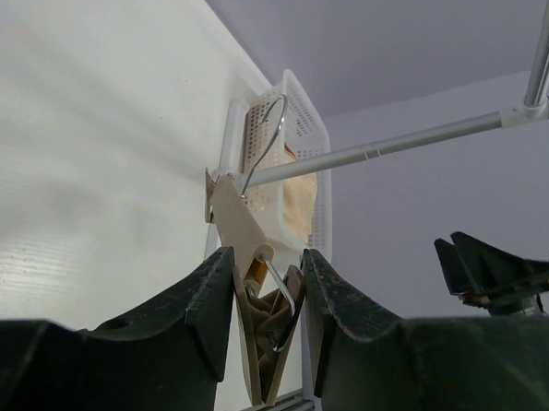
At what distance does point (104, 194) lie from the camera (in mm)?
406

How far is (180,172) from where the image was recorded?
531 millimetres

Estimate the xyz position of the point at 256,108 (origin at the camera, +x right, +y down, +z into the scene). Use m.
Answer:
(-0.037, -0.194, 0.727)

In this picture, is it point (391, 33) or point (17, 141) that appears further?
point (391, 33)

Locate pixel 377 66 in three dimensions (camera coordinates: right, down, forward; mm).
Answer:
(239, -320, 833)

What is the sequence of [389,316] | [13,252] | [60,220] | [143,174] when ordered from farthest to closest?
[143,174]
[60,220]
[13,252]
[389,316]

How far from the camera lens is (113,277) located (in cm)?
40.0

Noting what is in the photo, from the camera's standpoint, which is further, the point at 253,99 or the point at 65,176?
the point at 253,99

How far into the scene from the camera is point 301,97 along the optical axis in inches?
30.19

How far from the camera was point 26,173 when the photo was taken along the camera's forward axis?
0.333m

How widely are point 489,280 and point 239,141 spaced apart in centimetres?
45.5

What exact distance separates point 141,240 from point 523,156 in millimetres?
793

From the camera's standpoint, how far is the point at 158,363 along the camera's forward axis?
2.40 inches

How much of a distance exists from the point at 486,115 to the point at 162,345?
1.577 ft

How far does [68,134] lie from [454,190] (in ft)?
2.522

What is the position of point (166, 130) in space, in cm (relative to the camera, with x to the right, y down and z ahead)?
(-15.3, -10.6, 51.7)

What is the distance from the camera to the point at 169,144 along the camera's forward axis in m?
0.517

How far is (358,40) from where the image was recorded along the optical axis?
29.80 inches

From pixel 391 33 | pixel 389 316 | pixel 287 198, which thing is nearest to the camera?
pixel 389 316

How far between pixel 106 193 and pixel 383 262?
642 millimetres

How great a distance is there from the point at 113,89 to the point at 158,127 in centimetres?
7.7

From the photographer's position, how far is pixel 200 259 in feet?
1.785

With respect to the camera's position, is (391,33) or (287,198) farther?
(391,33)
